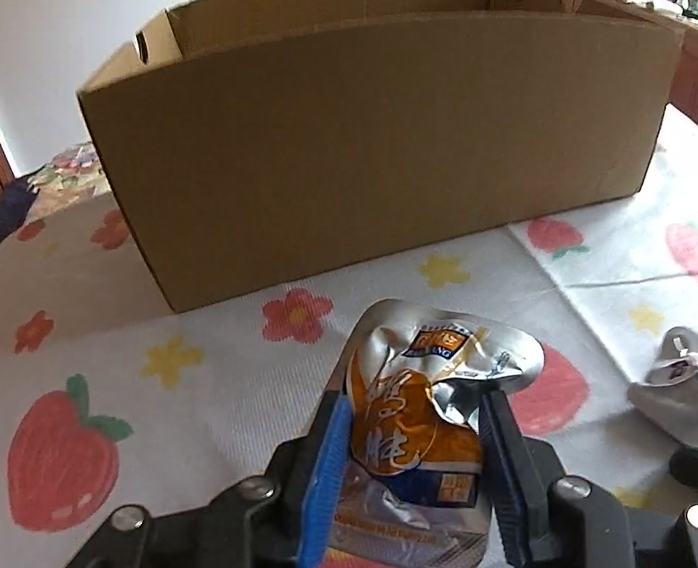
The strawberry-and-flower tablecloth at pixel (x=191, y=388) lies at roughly 7.3 in from the camera.
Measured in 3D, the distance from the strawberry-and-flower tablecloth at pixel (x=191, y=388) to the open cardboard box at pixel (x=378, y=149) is 5.2 in.
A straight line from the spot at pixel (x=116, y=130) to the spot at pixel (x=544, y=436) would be 7.9 in long.
